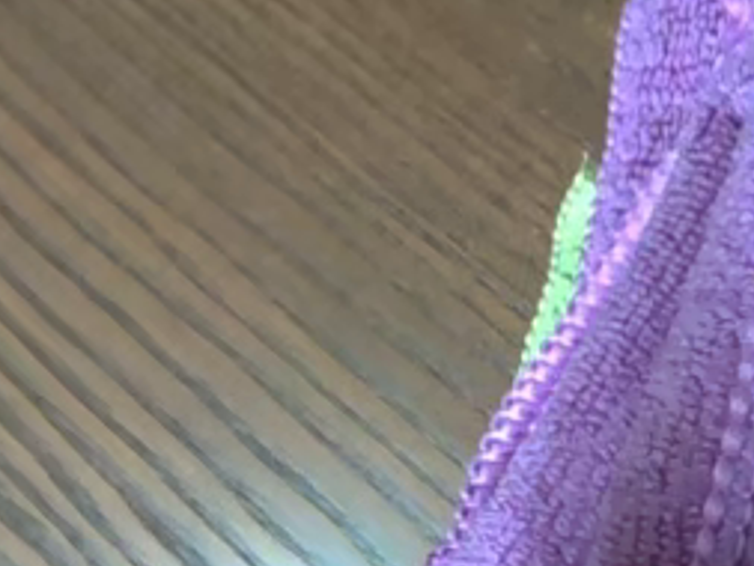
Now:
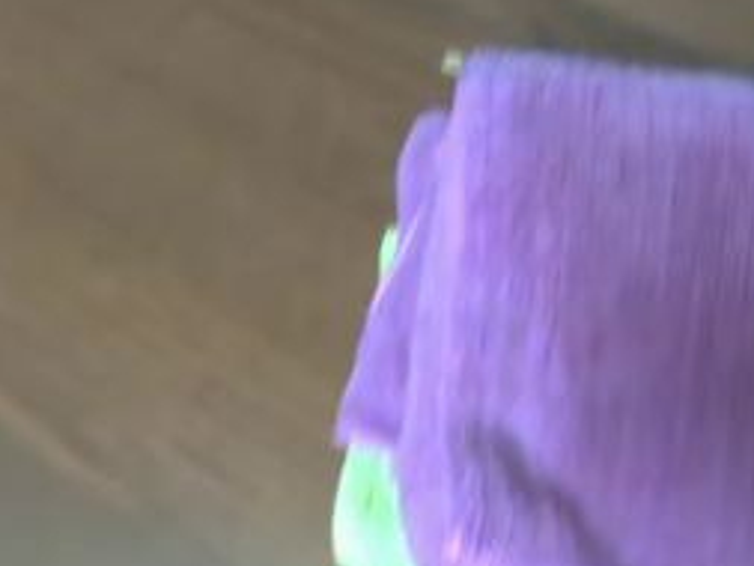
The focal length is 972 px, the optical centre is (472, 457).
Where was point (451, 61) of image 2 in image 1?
out of view
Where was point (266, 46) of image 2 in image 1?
out of view
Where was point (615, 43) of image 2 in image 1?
out of view
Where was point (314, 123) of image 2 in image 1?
out of view
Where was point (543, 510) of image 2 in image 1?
out of view
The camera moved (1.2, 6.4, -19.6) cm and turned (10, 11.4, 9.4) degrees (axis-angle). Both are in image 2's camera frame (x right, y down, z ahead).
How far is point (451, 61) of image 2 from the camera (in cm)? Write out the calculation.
In image 1: out of view, so can't triangulate
Depth ≈ 40.1 cm
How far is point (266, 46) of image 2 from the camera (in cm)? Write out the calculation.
In image 1: out of view, so can't triangulate
Depth ≈ 40.1 cm
